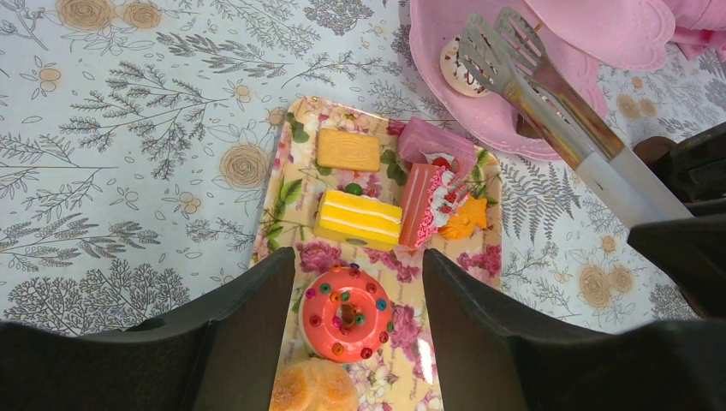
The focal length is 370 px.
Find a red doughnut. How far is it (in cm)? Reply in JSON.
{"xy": [345, 313], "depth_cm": 26.6}
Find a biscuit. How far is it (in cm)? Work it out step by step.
Pixel: (348, 149)
Opposite edges: (316, 146), (379, 154)
Span in pixels = √((379 − 316)² + (154 − 146)²) = 64 px
True span ≈ 5.6 cm
Depth = focal length × true span / span in pixels = 370 × 5.6 / 64 = 32.4 cm
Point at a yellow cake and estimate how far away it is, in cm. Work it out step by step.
Pixel: (358, 219)
Opposite edges: (318, 211), (400, 230)
Span in pixels = √((400 − 318)² + (230 − 211)²) = 84 px
True span ≈ 6.6 cm
Depth = focal length × true span / span in pixels = 370 × 6.6 / 84 = 29.1 cm
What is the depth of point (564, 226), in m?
0.390
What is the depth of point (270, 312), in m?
0.111
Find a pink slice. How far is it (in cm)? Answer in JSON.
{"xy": [422, 204], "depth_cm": 29.8}
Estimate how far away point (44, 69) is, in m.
0.274
